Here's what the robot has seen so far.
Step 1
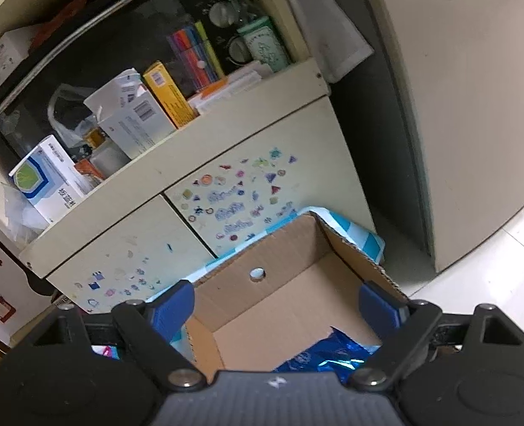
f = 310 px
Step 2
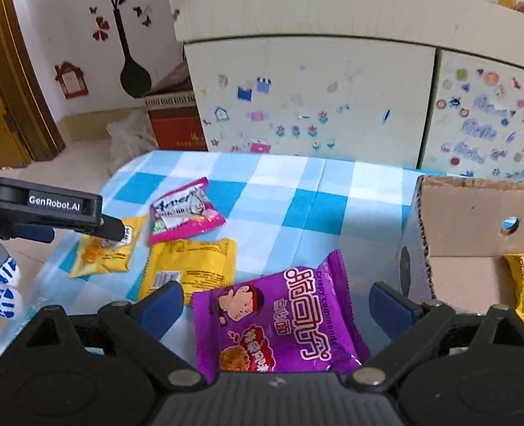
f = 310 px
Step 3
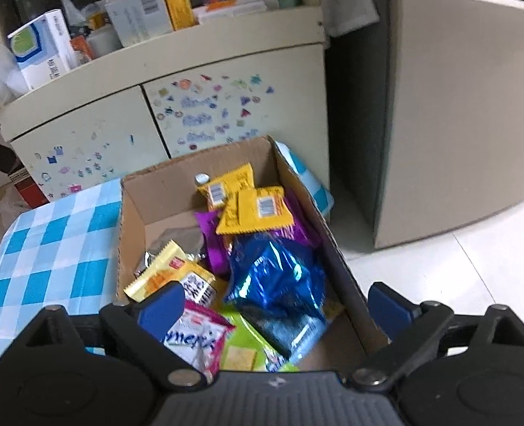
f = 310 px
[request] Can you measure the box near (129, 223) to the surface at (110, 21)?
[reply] approx 30.3 centimeters
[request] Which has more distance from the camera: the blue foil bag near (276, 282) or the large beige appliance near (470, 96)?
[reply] The large beige appliance is deeper.
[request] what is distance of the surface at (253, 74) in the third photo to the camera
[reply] 41.9 centimeters, roughly.
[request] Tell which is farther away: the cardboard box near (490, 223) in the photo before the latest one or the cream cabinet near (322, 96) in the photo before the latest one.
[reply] It would be the cream cabinet.
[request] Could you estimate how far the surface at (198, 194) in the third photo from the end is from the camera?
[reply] It's about 43.1 centimeters away.
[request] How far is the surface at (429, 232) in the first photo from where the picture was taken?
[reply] The camera is 50.1 centimeters from the surface at (429, 232) in the first photo.
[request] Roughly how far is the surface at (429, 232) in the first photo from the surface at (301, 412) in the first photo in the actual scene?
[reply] Approximately 53.9 centimeters.
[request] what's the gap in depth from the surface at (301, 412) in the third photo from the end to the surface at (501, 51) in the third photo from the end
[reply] Looks like 27.3 centimeters.
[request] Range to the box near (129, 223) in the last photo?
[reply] Roughly 33.9 centimeters from the viewpoint.
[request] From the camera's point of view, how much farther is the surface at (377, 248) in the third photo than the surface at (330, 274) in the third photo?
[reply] Close to 36.2 centimeters.
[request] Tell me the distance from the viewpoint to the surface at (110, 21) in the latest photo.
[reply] 36.1 centimeters or so.
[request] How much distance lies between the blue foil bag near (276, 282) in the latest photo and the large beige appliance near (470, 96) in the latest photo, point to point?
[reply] Roughly 40.7 centimeters.
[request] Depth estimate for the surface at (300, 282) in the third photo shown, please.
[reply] 23.7 centimeters, roughly.
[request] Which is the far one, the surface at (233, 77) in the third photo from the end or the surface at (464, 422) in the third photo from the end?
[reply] The surface at (233, 77) in the third photo from the end is deeper.
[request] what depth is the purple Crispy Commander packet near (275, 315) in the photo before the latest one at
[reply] 18.6 centimeters or so.
